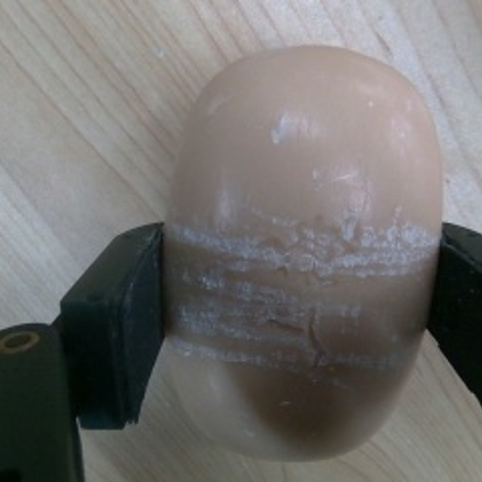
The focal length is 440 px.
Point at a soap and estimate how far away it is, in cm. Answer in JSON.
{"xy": [304, 215], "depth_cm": 6.9}
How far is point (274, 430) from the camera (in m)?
0.08
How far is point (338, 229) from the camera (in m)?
0.07
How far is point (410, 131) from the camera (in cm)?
7.3
